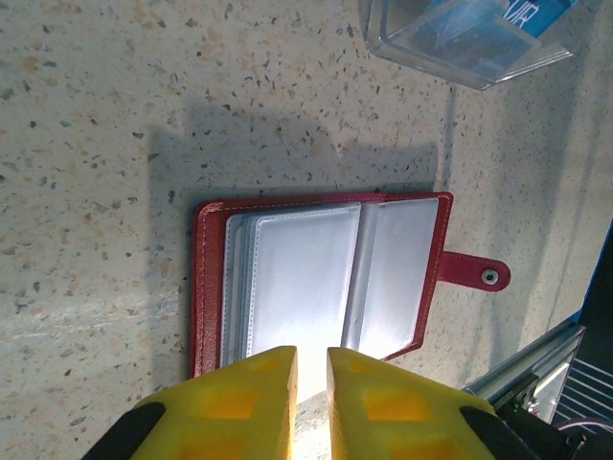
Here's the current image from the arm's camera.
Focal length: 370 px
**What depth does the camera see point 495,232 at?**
About 29.5 cm.

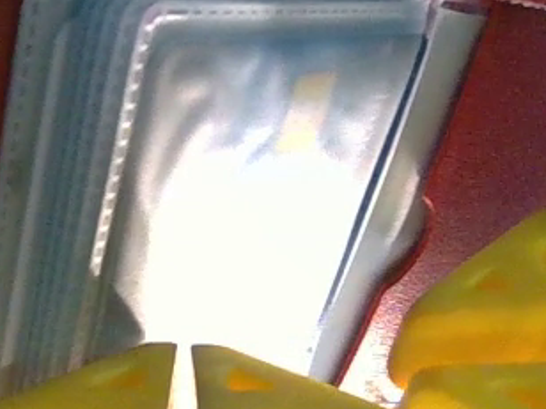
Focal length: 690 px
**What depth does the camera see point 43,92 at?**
About 6.8 cm.

